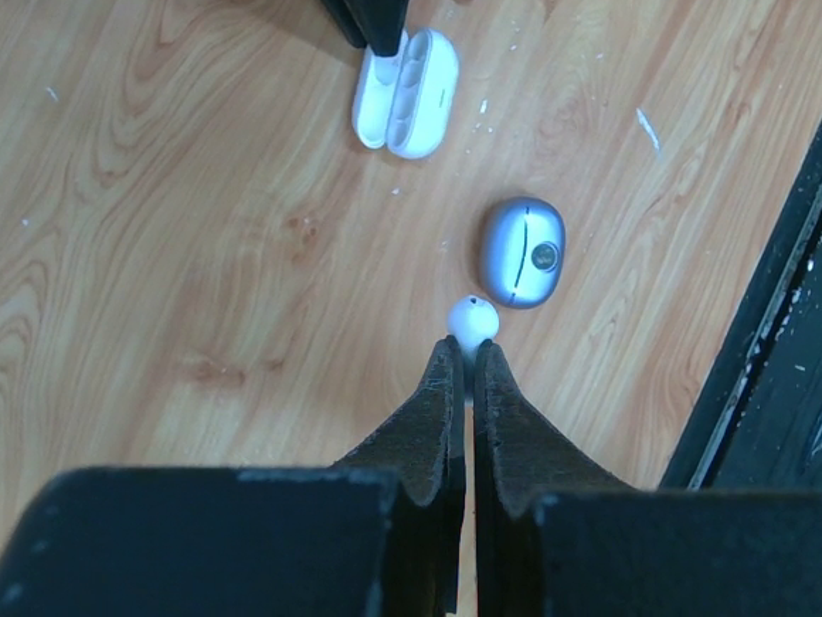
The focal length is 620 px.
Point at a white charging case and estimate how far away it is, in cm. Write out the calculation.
Pixel: (408, 81)
Edge pixels: (393, 151), (418, 32)
Size in the image = √((418 − 393)² + (151 − 32)²) = 122 px
Actual size ≈ 6.3 cm
Distance = focal length × actual size ÷ size in the image = 620 × 6.3 ÷ 122 = 32.0 cm
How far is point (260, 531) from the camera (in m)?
0.033
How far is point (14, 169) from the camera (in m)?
0.297
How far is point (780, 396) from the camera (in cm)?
42.2
